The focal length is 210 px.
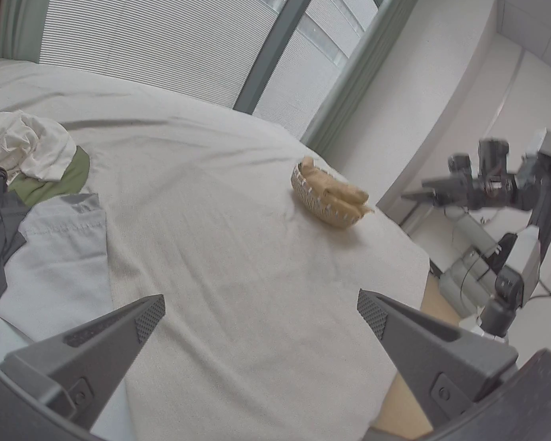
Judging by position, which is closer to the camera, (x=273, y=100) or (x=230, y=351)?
(x=230, y=351)

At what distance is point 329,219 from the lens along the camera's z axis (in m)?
0.594

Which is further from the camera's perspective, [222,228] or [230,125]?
[230,125]

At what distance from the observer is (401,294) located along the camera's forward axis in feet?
1.832

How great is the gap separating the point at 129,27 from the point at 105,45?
0.158 metres

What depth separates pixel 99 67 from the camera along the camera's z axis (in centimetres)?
64.7

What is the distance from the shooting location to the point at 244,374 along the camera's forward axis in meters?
0.223

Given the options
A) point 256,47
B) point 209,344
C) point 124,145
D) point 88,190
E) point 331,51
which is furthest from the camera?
point 331,51

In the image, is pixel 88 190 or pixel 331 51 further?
pixel 331 51

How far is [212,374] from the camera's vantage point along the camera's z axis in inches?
8.04

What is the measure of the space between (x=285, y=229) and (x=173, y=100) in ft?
2.763

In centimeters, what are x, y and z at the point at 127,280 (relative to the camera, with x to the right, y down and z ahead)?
(-18.7, 8.2, 22.3)

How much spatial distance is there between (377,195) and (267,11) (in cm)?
184.3

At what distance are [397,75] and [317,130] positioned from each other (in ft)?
3.355

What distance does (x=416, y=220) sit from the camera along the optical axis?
221.6cm

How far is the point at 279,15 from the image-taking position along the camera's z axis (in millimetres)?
1014

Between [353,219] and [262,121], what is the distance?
43.26 inches

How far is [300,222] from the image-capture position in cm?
55.5

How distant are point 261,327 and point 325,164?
4.047 ft

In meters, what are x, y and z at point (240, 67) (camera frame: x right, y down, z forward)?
(-0.229, -1.065, 1.179)

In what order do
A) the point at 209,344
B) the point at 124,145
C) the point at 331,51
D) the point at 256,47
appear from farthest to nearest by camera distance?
the point at 331,51 → the point at 256,47 → the point at 124,145 → the point at 209,344

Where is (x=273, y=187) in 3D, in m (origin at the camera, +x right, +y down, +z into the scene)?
(-0.004, -0.100, 0.627)

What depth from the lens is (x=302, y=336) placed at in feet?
1.015
